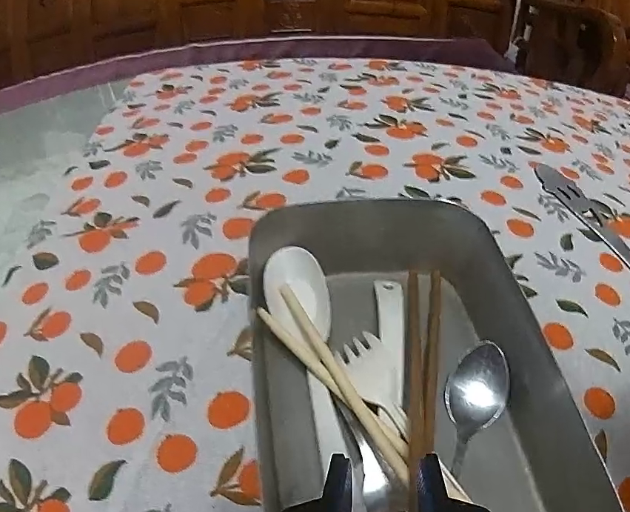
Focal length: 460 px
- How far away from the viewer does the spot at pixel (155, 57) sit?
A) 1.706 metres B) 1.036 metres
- B)
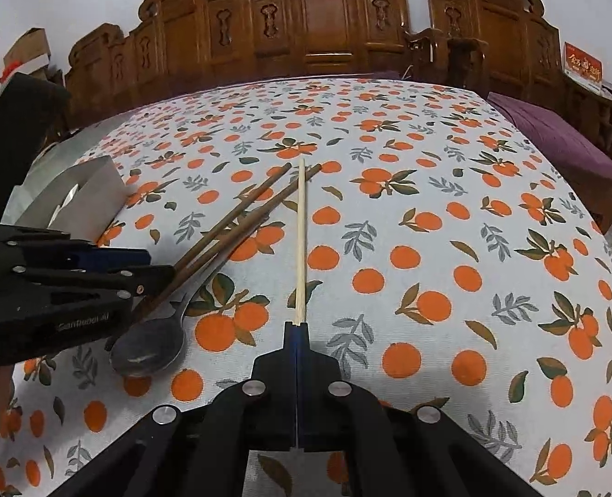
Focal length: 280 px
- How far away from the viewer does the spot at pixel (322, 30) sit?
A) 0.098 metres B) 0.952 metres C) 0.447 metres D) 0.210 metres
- B)
